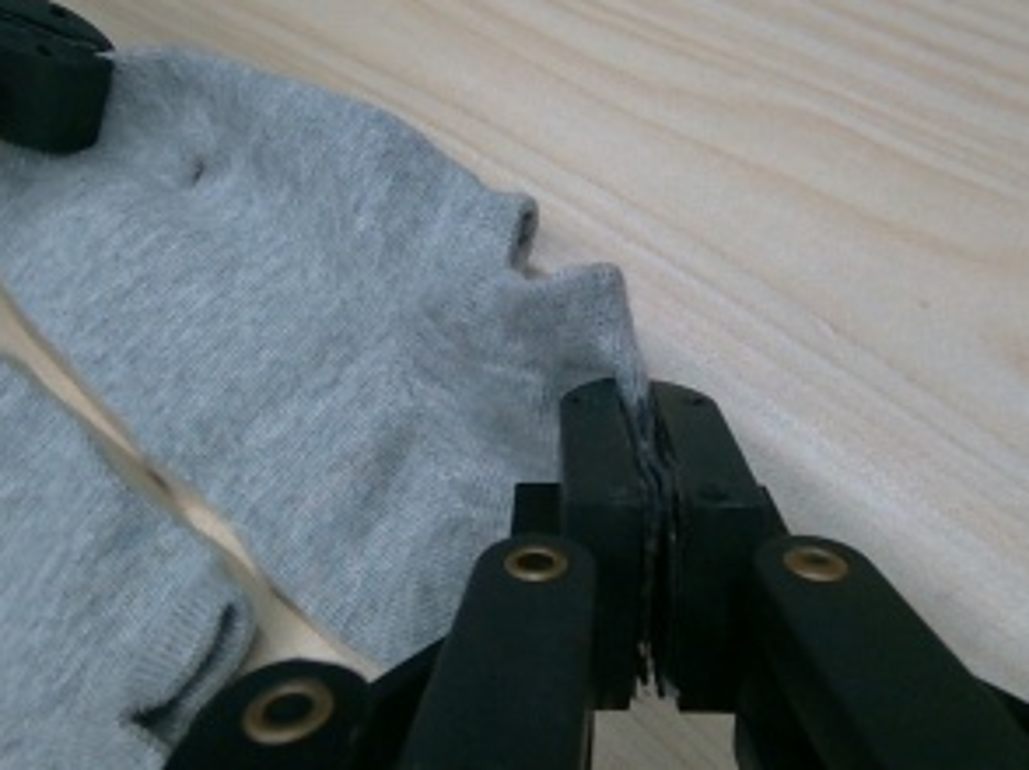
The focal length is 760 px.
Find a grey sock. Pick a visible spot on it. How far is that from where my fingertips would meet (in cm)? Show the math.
Where the fingertips would meet: at (626, 439), depth ≈ 11.2 cm
Grey sock: at (260, 264), depth ≈ 15.4 cm
Forward = object depth - fingertip depth = 15.4 - 11.2 = 4.2 cm
Right of the fingertips ≈ -7.1 cm
Down from the fingertips ≈ -3.3 cm
Straight-line distance = √(forward² + right² + down²) = √(4.2² + (-7.1)² + (-3.3)²) = 8.9 cm
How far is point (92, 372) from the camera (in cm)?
14.4
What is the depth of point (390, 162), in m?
0.15
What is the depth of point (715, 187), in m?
0.15
